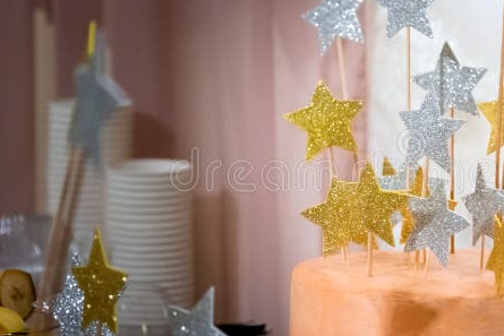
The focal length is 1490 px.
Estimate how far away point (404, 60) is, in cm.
135.9
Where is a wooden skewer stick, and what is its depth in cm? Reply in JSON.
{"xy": [502, 79], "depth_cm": 106.0}
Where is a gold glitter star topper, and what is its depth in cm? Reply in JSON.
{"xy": [100, 287], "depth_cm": 87.2}
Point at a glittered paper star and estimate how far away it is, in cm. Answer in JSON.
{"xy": [94, 102], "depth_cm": 75.7}
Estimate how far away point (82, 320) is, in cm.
87.7
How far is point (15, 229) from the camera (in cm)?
134.7
